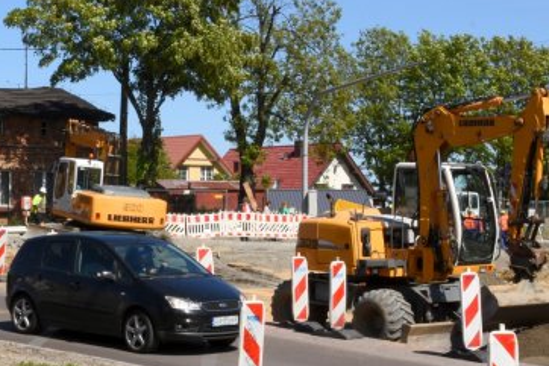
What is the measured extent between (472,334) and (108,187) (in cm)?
2336

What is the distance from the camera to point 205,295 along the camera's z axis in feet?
55.4

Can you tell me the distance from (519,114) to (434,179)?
61.9 inches

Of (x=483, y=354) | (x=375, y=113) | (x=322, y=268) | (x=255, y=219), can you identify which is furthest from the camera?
(x=375, y=113)

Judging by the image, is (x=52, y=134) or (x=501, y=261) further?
(x=52, y=134)

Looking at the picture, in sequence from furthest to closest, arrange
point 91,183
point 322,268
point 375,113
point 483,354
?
point 375,113, point 91,183, point 322,268, point 483,354

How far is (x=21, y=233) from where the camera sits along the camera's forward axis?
142 feet

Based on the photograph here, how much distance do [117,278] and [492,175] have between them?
275 inches

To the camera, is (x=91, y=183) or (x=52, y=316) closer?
(x=52, y=316)

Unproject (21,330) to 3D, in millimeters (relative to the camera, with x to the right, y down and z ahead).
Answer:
(-3581, 2092, 18260)

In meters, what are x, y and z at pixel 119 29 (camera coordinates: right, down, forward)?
(-6.69, -6.60, 55.92)

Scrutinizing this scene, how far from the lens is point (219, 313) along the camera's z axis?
55.1 feet

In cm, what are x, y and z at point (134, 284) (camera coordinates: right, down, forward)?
(-183, 133, 1694)

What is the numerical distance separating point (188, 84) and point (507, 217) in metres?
36.9

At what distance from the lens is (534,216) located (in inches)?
789

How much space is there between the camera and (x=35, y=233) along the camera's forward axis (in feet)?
143

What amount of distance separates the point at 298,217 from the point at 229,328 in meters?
35.3

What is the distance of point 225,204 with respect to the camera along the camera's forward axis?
2988 inches

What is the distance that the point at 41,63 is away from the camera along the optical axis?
186ft

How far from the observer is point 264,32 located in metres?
63.3

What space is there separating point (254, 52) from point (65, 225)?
22378 millimetres

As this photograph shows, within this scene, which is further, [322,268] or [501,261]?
[501,261]

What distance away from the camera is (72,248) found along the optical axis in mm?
17811
